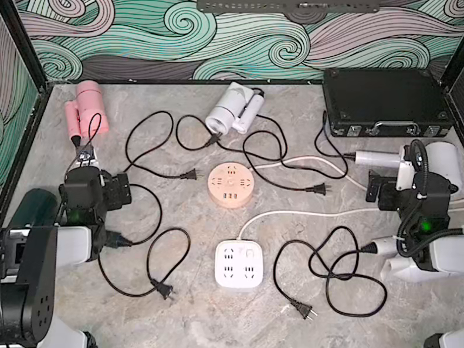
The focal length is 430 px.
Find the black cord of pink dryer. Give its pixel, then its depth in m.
(85, 147), 0.845 m
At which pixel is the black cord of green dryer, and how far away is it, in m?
(163, 289), 0.845 m
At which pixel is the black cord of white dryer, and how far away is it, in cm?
(315, 188), 99.5 cm
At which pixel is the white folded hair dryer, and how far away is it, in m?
(239, 108), 1.125 m
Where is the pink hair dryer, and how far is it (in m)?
(85, 117), 1.104 m
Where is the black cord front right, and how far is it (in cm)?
(372, 249), 88.7 cm
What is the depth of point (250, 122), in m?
1.107
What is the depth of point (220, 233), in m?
0.939
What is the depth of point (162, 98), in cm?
120.6
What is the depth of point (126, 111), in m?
1.167
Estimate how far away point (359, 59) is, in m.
1.228
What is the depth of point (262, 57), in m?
1.217
